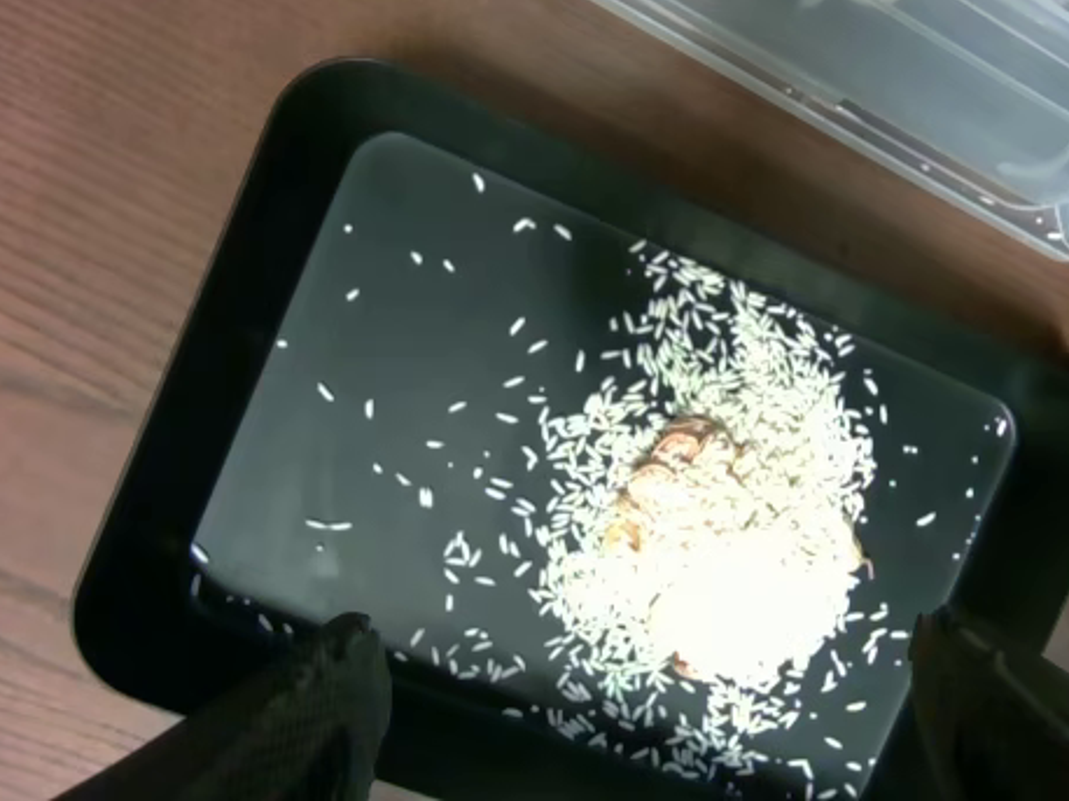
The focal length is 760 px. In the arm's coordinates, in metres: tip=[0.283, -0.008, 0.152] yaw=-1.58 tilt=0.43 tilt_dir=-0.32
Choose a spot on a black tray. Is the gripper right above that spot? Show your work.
Black tray: at (183, 629)
Spot straight below the gripper: (571, 461)
Error right in the image ~ -0.123 m
Error up in the image ~ -0.051 m
Image right, in the arm's axes = (cos(yaw), sin(yaw)) = (cos(-1.58), sin(-1.58)) = (-0.009, -1.000)
Image up, in the arm's axes = (-sin(yaw), cos(yaw)) = (1.000, -0.009)
Move = error right * image right + error up * image up = -0.123 * (-0.009, -1.000) + (-0.051) * (1.000, -0.009) = (-0.050, 0.123) m
Target = tip + move = (0.283, -0.008) + (-0.050, 0.123) = (0.233, 0.115) m
Length of the move = sqrt((-0.050)**2 + 0.123**2) = 0.133 m
Lined up (within 0.02 m)? 0.133 >= 0.02, so no
